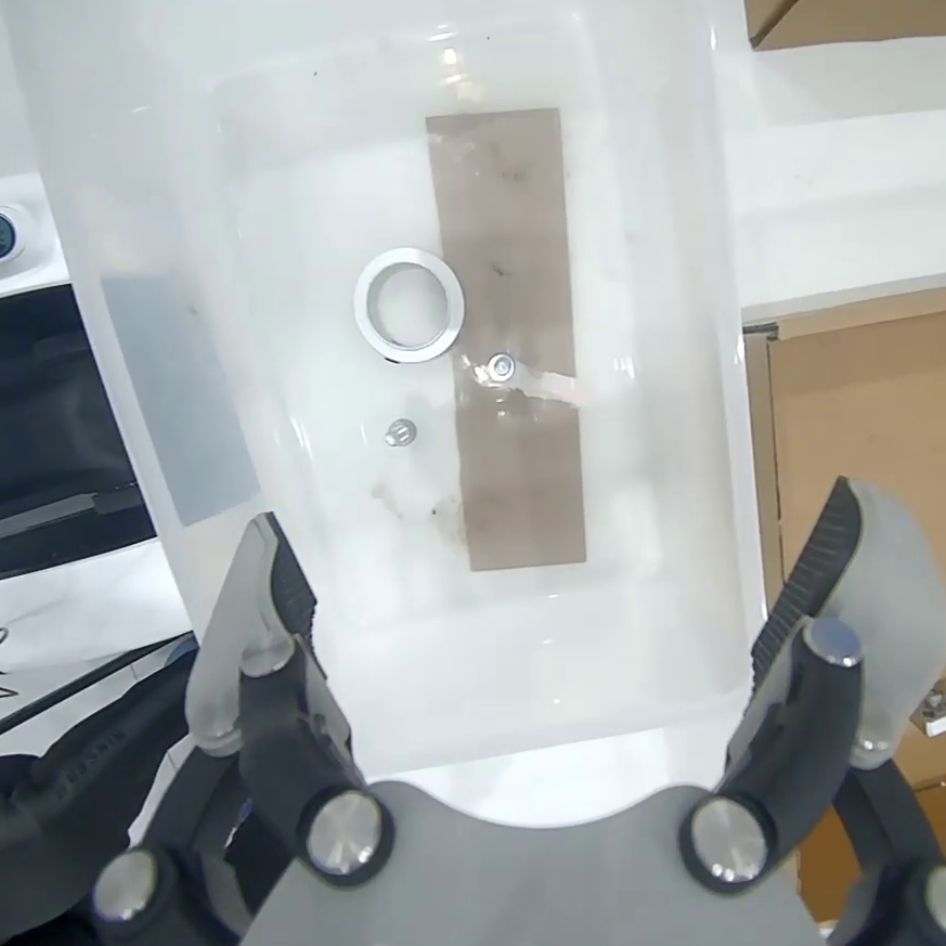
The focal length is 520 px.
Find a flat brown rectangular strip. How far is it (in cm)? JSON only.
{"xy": [504, 209], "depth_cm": 23.6}
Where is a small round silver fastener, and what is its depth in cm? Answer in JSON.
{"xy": [500, 367], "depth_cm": 25.2}
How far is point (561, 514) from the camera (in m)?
0.273
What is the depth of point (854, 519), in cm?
9.2
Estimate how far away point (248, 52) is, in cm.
21.0
